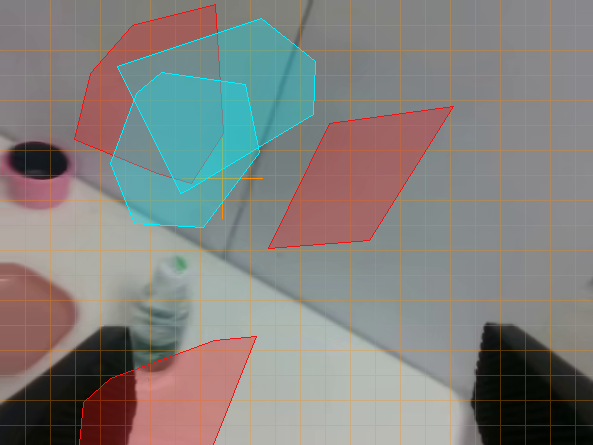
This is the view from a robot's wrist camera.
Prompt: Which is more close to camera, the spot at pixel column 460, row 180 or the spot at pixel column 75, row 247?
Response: The spot at pixel column 460, row 180 is the nearer one.

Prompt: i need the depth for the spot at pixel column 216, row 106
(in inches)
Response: Roughly 27.8 inches from the viewpoint.

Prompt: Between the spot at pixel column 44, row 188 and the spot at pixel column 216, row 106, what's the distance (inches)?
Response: Around 10.9 inches.

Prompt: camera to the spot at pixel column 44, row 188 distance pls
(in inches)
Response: That's 30.8 inches.

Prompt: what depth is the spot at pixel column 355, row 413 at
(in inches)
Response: It's roughly 28.7 inches from the lens.

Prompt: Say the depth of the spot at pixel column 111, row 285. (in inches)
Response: 29.5 inches or so.

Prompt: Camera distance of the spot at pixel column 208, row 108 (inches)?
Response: 28.0 inches or so.

